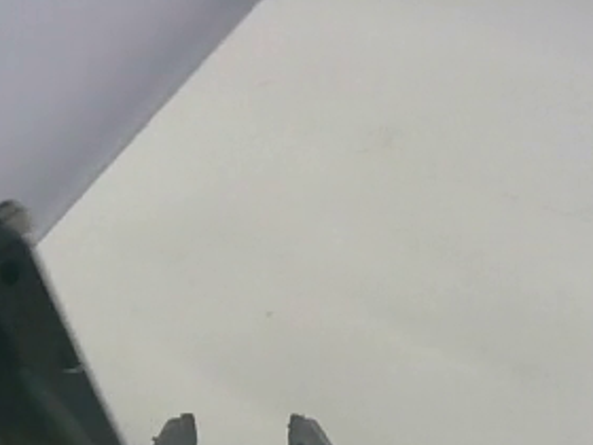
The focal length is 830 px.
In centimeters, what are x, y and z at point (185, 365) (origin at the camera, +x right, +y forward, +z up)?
(-9.0, 65.7, -11.6)

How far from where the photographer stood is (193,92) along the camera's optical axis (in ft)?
2.970

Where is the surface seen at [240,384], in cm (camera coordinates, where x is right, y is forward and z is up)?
(-4.3, 62.4, -12.5)

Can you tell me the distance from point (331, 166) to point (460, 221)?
14.3 cm

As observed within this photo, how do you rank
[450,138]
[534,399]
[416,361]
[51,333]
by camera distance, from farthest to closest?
[450,138] > [416,361] > [534,399] > [51,333]

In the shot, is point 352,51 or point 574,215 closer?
point 574,215

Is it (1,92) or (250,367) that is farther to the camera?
(1,92)

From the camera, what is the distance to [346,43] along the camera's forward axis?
2.824 feet

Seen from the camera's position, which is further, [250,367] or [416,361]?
[250,367]

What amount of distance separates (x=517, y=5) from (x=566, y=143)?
0.191 m

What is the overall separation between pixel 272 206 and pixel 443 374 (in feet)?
0.798

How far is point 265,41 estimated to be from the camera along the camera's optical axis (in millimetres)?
915

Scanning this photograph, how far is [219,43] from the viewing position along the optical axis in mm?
1030

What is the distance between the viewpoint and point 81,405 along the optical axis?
0.822 feet

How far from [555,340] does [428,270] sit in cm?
11.5

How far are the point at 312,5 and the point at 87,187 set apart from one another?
318mm

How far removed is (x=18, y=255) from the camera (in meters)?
0.242

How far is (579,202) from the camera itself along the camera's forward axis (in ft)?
2.054

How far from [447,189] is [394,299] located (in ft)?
0.362

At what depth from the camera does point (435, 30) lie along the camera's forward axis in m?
0.821

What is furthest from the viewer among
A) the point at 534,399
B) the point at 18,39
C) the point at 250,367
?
the point at 18,39

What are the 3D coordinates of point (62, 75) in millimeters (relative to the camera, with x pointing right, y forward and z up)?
(-249, 893, 154)

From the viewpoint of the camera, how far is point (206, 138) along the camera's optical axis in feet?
2.759
